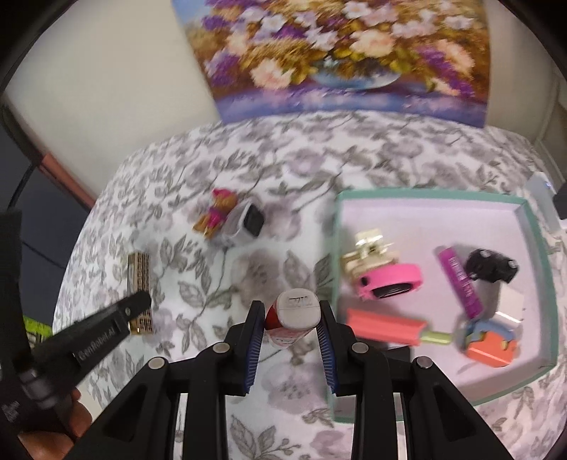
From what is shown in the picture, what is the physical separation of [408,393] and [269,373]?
0.166 meters

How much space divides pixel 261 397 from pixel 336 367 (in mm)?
164

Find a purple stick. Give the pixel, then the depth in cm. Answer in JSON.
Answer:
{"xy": [460, 279], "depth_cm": 17.1}

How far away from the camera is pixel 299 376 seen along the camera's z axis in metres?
0.189

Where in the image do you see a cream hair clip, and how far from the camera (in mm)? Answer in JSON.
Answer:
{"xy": [369, 251], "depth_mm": 180}

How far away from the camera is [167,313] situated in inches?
10.20

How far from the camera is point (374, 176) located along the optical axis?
267mm

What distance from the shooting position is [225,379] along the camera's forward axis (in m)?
0.067

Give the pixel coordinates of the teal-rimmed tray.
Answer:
(531, 219)

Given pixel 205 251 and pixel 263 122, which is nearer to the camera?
pixel 205 251

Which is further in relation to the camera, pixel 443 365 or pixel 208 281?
pixel 208 281

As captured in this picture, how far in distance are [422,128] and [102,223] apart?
30.44 inches

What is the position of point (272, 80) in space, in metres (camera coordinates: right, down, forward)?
(-0.029, -0.335, 0.335)

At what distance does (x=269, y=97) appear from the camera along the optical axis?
1.213 ft

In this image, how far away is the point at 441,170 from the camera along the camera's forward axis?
0.800 feet

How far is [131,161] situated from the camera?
559 mm

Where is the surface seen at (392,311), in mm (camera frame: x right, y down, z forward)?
(103, 61, 190)

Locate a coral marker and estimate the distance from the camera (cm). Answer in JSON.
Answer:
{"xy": [386, 324], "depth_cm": 15.0}

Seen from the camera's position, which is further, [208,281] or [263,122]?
[263,122]

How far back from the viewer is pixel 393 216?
9.20 inches

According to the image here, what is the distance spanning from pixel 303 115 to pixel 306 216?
0.254m

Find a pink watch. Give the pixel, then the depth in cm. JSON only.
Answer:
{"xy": [390, 281], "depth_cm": 16.1}
